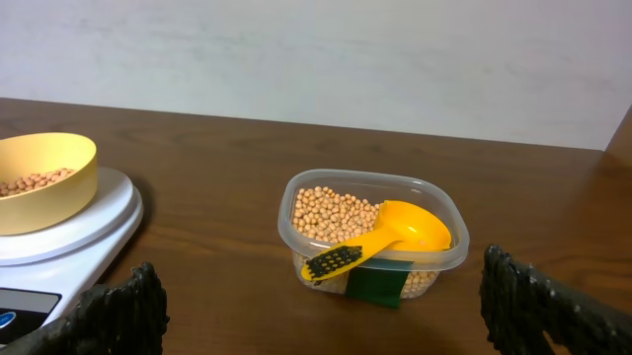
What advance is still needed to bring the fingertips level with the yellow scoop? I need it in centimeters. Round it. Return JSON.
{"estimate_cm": 18}
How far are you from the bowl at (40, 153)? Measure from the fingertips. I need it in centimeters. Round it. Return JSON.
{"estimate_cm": 37}
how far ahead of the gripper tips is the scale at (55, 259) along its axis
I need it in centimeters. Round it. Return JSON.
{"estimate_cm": 14}
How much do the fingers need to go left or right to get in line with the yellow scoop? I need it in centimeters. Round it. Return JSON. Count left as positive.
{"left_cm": -9}
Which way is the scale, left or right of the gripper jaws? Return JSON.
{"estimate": "left"}
